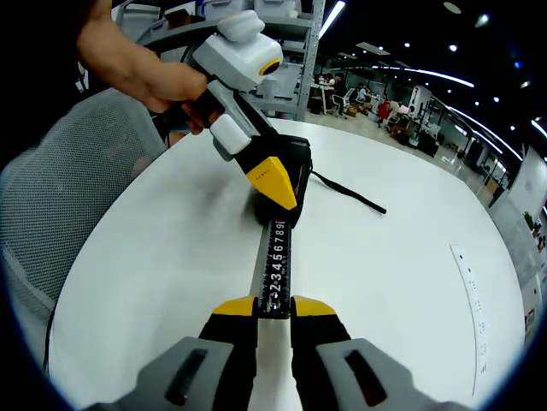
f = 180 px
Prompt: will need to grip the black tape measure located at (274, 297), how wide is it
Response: 0.8in

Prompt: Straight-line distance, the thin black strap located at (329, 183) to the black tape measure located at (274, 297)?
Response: 7.9in

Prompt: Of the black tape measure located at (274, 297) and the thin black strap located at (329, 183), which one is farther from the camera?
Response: the thin black strap

